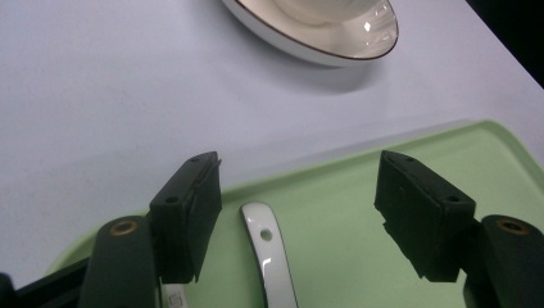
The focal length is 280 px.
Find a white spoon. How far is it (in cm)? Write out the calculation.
Pixel: (272, 256)
Endpoints: (256, 259), (285, 251)
Apparent size = √((285 − 256)² + (259 − 251)²) = 30 px
Real size ≈ 1.4 cm
Distance from the camera = focal length × real size ÷ apparent size = 280 × 1.4 ÷ 30 = 13.1 cm
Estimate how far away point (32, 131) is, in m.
0.13
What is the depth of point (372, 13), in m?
0.26
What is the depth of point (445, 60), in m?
0.33
